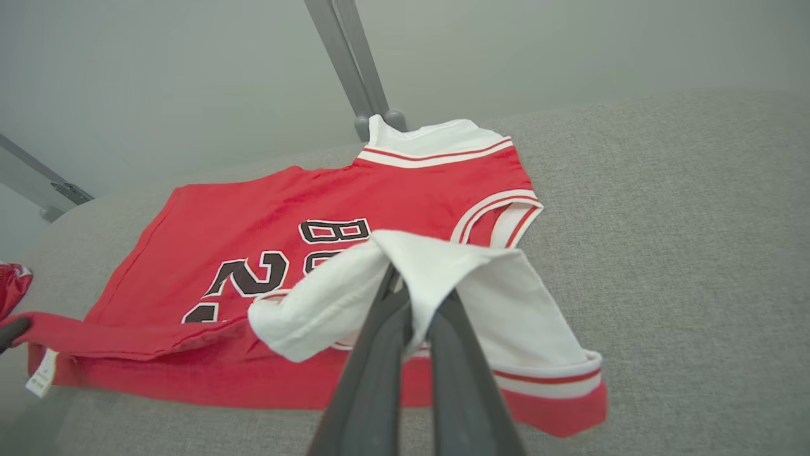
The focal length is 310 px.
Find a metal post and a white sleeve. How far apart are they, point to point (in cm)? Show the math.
Metal post: at (347, 57), depth ≈ 55.9 cm
White sleeve: at (443, 266), depth ≈ 8.9 cm
Gap across the image ≈ 33.7 cm
Depth gap = 55.9 − 8.9 = 47.0 cm
Straight-line distance = √(gap across the image² + depth gap²) = √(33.7² + 47.0²) = 57.8 cm
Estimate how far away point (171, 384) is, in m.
0.23
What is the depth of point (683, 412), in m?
0.15
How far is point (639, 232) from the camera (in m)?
0.22
